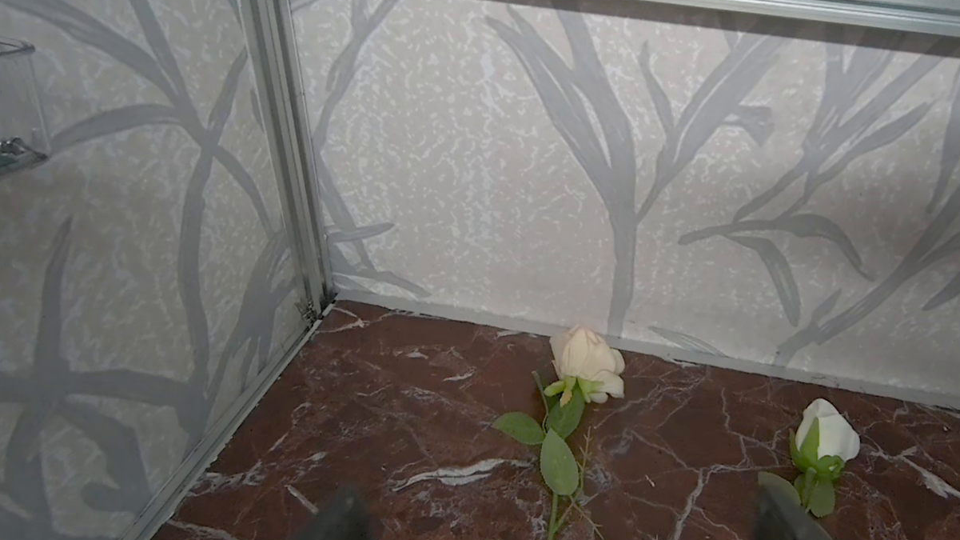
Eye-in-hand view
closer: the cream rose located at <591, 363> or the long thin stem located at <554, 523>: The long thin stem.
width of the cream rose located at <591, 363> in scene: 7.0 centimetres.
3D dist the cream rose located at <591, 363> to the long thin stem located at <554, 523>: 14.6 centimetres.
